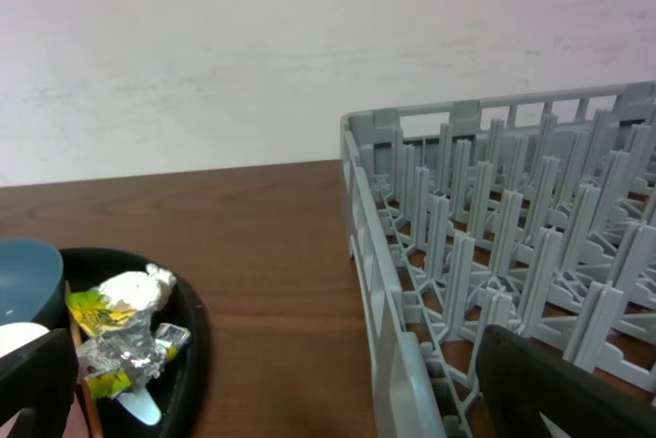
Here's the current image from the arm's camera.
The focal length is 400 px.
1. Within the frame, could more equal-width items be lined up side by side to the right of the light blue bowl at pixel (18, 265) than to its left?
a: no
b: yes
b
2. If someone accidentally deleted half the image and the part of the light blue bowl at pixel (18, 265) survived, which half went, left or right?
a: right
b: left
a
